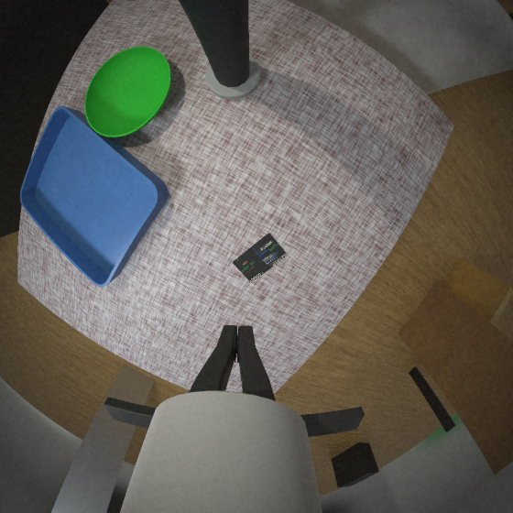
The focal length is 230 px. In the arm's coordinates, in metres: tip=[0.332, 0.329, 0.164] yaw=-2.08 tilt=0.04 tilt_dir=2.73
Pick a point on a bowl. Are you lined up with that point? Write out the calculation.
Bowl: pixel (127, 92)
Spot straight below the gripper: (246, 238)
Gap right in the picture ≈ -0.221 m
Gap up in the picture ≈ 0.283 m
Picture right, in the arm's axes = (cos(yaw), sin(yaw)) = (cos(-2.08), sin(-2.08)) = (-0.487, -0.873)
Picture up, in the arm's axes = (-sin(yaw), cos(yaw)) = (0.873, -0.487)
Move = gap right × picture right + gap up × picture up = -0.221 × (-0.487, -0.873) + 0.283 × (0.873, -0.487) = (0.355, 0.055) m
Target = tip + move = (0.332, 0.329) + (0.355, 0.055) = (0.687, 0.384) m
Length of the move = √(0.355² + 0.055²) = 0.359 m
Lined up (within 0.02 m)? 0.359 ≥ 0.02, so no
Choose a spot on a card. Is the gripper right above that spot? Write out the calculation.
Card: pixel (260, 257)
Spot straight below the gripper: (246, 238)
Gap right in the picture ≈ 0.025 m
Gap up in the picture ≈ -0.035 m
Picture right, in the arm's axes = (cos(yaw), sin(yaw)) = (cos(-2.08), sin(-2.08)) = (-0.487, -0.873)
Picture up, in the arm's axes = (-sin(yaw), cos(yaw)) = (0.873, -0.487)
Move = gap right × picture right + gap up × picture up = 0.025 × (-0.487, -0.873) + (-0.035) × (0.873, -0.487) = (-0.043, -0.005) m
Target = tip + move = (0.332, 0.329) + (-0.043, -0.005) = (0.289, 0.324) m
Length of the move = √((-0.043)² + (-0.005)²) = 0.043 m
Lined up (within 0.02 m)? 0.043 ≥ 0.02, so no
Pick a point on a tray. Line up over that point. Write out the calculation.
Tray: pixel (90, 195)
Spot straight below the gripper: (246, 238)
Gap right in the picture ≈ -0.310 m
Gap up in the picture ≈ 0.092 m
Picture right, in the arm's axes = (cos(yaw), sin(yaw)) = (cos(-2.08), sin(-2.08)) = (-0.487, -0.873)
Picture up, in the arm's axes = (-sin(yaw), cos(yaw)) = (0.873, -0.487)
Move = gap right × picture right + gap up × picture up = -0.310 × (-0.487, -0.873) + 0.092 × (0.873, -0.487) = (0.231, 0.226) m
Target = tip + move = (0.332, 0.329) + (0.231, 0.226) = (0.563, 0.555) m
Length of the move = √(0.231² + 0.226²) = 0.323 m
Lined up before moving (within 0.02 m)? 0.323 ≥ 0.02, so no
